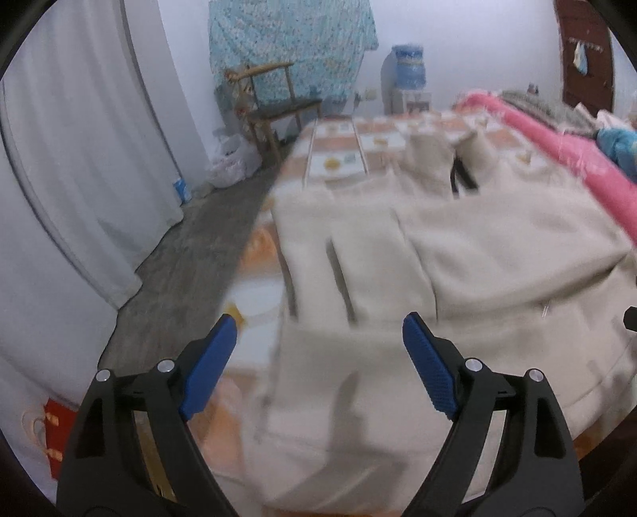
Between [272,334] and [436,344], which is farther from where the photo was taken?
[272,334]

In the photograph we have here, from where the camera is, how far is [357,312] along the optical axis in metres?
0.18

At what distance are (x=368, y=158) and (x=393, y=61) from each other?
5.953 feet

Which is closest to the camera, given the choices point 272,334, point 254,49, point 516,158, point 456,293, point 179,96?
point 456,293

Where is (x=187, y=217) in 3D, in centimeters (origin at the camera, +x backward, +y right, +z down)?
(-136.9, -83.5, -23.1)

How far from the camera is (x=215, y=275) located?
3.173 feet

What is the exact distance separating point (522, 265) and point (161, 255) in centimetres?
145.0

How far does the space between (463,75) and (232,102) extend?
193.8 centimetres

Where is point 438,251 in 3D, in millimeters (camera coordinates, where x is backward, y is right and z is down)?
(-195, 102, -2)

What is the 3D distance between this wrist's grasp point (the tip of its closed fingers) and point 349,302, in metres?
0.07

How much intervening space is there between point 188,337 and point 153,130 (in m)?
1.36

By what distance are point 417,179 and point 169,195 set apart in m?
1.44

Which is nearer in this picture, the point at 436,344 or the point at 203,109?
the point at 436,344

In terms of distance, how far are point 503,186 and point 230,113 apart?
2.03 meters

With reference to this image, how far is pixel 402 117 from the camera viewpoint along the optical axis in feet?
1.87

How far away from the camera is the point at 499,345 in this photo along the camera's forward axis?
0.14 metres

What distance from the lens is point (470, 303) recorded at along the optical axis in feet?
0.52

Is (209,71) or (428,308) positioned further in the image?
(209,71)

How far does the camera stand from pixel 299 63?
1.50m

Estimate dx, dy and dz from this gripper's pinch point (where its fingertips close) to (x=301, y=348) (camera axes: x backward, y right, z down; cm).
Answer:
(-3.1, -1.3, 3.1)

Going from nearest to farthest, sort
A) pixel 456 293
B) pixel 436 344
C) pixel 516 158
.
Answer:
pixel 436 344, pixel 456 293, pixel 516 158

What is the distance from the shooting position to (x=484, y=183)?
0.912 feet

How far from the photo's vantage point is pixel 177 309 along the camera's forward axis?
0.87 meters

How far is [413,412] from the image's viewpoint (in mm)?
128

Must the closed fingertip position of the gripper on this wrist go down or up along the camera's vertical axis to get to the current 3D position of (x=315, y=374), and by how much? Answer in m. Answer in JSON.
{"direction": "down", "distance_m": 0.049}

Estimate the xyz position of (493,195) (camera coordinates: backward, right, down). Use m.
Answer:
(-0.251, 0.222, -0.075)

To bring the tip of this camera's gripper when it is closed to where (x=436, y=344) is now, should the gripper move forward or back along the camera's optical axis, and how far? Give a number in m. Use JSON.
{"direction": "back", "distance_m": 0.048}
